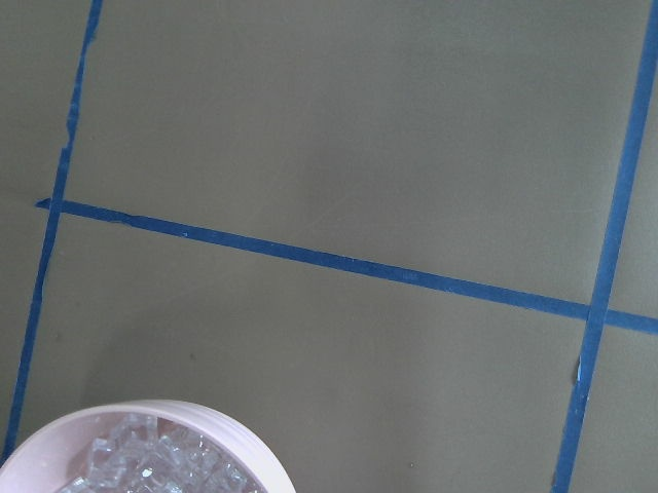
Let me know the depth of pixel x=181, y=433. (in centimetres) about 31 cm
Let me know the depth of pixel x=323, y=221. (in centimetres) about 34 cm
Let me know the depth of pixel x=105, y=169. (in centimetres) about 37 cm
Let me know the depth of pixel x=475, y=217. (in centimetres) about 32 cm
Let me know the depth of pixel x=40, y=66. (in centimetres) about 38 cm
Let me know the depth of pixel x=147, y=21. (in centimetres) about 37 cm
